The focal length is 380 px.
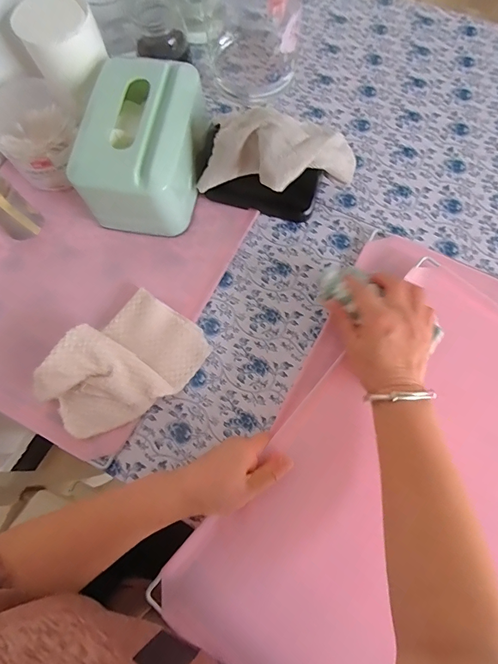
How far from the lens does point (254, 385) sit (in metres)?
0.42

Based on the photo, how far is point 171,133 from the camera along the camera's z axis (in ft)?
1.33

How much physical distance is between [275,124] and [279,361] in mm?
244

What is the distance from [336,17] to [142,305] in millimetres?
546

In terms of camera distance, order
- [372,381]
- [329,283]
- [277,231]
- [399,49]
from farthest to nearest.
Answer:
1. [399,49]
2. [277,231]
3. [329,283]
4. [372,381]

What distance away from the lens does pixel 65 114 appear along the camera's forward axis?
47.1 centimetres

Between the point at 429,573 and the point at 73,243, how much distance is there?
1.604 feet

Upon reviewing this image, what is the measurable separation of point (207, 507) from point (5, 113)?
1.720 ft

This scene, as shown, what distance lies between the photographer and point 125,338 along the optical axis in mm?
421

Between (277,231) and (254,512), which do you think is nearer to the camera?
(254,512)

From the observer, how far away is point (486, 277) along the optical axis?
1.433 ft

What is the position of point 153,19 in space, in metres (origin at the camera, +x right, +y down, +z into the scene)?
(-0.126, -0.410, 0.498)

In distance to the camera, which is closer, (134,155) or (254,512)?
(254,512)

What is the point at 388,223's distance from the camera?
47.1 cm

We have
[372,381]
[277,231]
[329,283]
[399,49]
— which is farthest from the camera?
[399,49]

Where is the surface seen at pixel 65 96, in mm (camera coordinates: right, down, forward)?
(-217, -278, 447)

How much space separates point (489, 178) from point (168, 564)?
57.4 centimetres

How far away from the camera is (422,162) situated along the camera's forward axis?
49.6 centimetres

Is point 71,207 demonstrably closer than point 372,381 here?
No

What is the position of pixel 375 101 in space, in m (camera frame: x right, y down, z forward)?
(0.178, -0.324, 0.531)

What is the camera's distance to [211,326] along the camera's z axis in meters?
0.44

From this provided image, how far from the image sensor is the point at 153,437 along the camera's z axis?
404 mm

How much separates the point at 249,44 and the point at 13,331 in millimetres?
511
